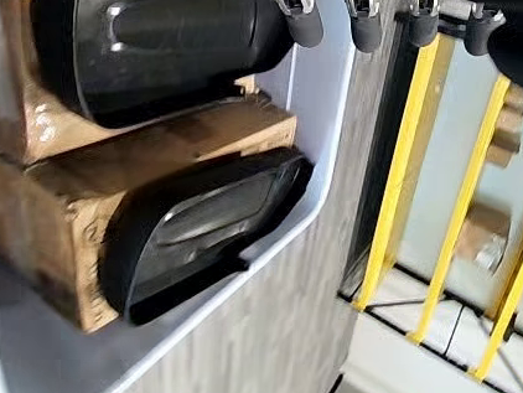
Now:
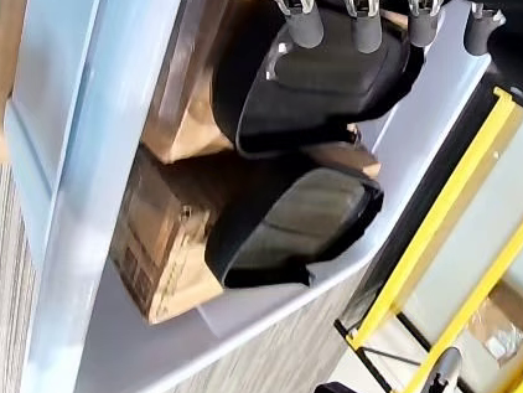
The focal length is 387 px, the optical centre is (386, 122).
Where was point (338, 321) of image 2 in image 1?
[341, 291]
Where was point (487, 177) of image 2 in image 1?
[435, 112]
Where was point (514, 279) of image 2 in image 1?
[485, 196]
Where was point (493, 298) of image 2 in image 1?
[471, 218]
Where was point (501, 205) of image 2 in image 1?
[455, 133]
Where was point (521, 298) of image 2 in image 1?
[494, 210]
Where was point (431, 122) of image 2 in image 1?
[332, 56]
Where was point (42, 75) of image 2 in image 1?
out of view
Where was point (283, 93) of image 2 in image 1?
[142, 60]
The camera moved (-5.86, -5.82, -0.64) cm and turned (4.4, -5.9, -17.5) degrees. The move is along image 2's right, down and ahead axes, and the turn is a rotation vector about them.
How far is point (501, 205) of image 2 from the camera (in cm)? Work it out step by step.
Same point in image 1: (455, 133)
Lens distortion: small
With the camera's turn undone = (455, 133) rotated by (-4.4, 5.9, 17.5) degrees = (486, 190)
Disparity in x = 486 - 501 = -15 px
Pixels from centre = 486 - 386 = 100 px
Depth = (focal length * move right - pixels from centre * move ahead) / disparity = (387 * (-5.86) - 100 * (-0.64)) / (-15) = (-2267.82 - (-64)) / (-15) = -2203.82 / (-15) = 146.9 cm
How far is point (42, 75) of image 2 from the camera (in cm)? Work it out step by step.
Same point in image 1: out of view, so can't triangulate
Estimated depth ~ 35.2 cm
